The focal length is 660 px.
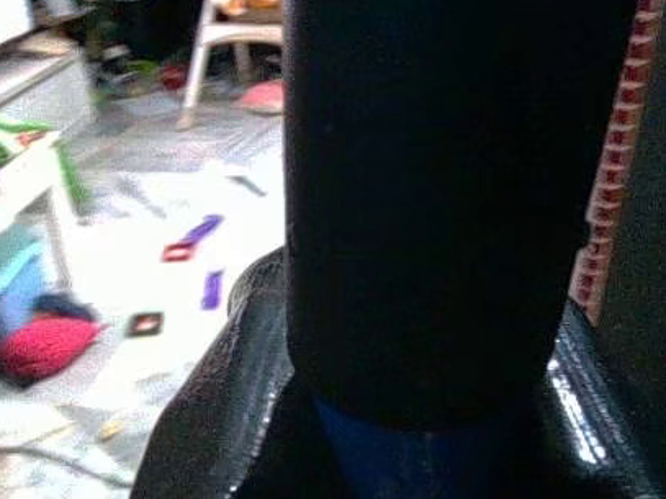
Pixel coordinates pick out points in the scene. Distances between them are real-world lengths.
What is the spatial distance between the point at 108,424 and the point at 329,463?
4.245 feet

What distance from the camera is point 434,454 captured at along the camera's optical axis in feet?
0.197

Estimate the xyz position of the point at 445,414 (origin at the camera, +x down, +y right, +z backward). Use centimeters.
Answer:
(1.5, 1.0, -5.8)

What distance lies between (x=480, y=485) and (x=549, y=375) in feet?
0.041

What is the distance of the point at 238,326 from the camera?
6.8cm

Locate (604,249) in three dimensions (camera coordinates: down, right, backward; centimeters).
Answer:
(0.0, 28.1, -67.7)

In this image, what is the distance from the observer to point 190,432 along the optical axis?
0.059 meters

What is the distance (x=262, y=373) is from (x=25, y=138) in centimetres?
146.1

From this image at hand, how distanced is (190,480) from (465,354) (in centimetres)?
2.6

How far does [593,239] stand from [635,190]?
0.214 ft

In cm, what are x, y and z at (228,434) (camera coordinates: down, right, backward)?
(1.6, -0.9, -5.8)

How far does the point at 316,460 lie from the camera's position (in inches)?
2.45

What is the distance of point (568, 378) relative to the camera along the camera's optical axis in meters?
0.063

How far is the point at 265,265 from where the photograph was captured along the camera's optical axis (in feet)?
0.255

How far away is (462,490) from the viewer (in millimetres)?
63

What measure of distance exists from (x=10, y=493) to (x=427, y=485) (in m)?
1.261

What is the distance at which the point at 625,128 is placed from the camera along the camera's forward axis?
1.998 feet

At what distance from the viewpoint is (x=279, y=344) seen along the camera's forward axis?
6.5cm
